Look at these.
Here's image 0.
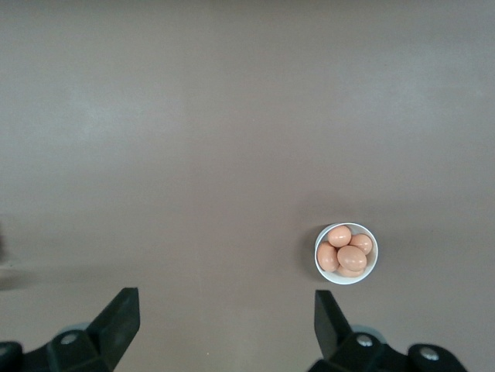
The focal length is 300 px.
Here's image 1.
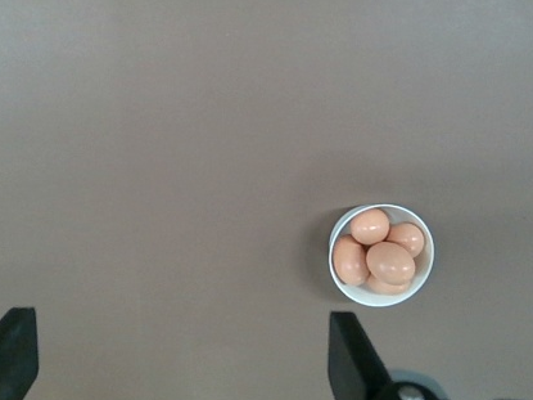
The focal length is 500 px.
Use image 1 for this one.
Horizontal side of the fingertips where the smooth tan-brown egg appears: right
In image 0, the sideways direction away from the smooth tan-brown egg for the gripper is left.
